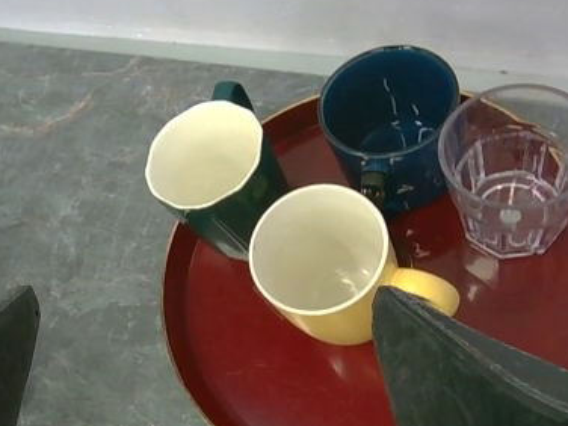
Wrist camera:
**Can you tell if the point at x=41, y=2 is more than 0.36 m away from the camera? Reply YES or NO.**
YES.

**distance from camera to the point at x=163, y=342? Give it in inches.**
18.1 in.

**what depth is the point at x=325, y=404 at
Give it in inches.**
15.7 in.

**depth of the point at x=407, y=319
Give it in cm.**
13.0 cm.

